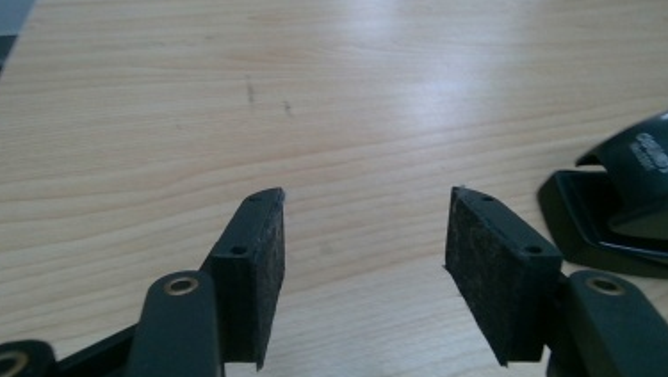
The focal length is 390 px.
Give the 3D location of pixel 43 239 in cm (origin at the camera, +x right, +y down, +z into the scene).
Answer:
(-12.8, 2.2, 16.6)

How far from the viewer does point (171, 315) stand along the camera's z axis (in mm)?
60

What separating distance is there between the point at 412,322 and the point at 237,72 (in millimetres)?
194

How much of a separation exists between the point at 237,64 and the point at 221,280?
0.221 meters

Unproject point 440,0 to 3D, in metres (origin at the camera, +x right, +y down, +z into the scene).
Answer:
(0.096, -0.168, 0.350)

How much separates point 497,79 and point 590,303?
24.2 centimetres

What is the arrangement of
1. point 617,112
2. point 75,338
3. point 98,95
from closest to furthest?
point 75,338 < point 98,95 < point 617,112

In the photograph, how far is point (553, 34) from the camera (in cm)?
32.0

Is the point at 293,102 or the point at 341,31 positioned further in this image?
the point at 341,31

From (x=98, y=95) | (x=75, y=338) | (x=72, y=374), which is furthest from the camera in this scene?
(x=98, y=95)

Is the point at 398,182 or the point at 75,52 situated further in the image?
the point at 75,52

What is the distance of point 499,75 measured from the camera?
0.275 m

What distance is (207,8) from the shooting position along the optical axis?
0.315 meters

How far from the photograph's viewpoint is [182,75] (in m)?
0.252

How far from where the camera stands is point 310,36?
0.294m

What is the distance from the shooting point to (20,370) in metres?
0.051

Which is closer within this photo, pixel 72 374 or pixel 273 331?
pixel 72 374

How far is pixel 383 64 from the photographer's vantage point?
27.4 centimetres

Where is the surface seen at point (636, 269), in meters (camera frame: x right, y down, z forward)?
(0.131, 0.035, 0.168)

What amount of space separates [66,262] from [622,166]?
231 mm

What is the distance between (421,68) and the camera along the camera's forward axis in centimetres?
27.5

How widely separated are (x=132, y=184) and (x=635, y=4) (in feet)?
1.503

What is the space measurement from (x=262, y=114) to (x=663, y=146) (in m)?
0.188
